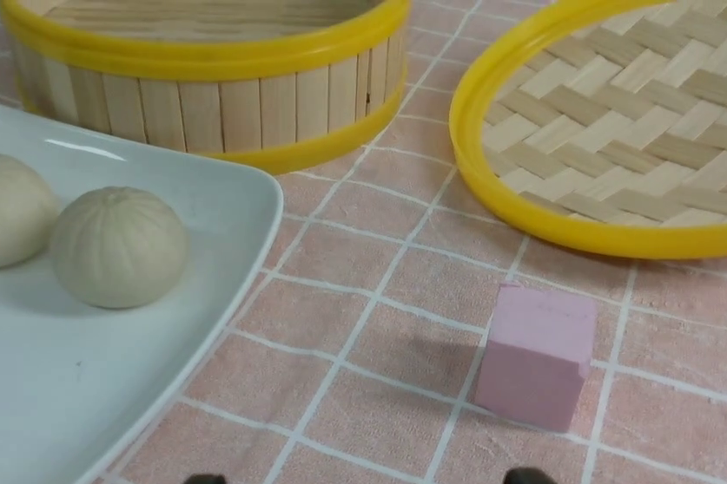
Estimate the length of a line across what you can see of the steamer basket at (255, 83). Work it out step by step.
Actual span ≈ 20.7 cm
Edges: (18, 86), (403, 86)
Apparent span = 403 − 18 = 385 px
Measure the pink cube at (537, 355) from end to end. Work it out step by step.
Actual span ≈ 4.9 cm
Edges: (522, 423), (552, 292)
Apparent span = √((552 − 522)² + (423 − 292)²) = 134 px
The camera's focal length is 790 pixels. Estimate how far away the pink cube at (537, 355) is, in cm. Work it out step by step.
Depth = focal length × actual span / apparent span = 790 × 4.9 / 134 = 28.9 cm
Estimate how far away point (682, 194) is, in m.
0.365
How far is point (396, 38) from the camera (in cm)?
41.9
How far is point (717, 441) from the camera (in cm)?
28.1
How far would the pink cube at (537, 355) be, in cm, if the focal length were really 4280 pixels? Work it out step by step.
Depth = focal length × actual span / apparent span = 4280 × 4.9 / 134 = 156.5 cm
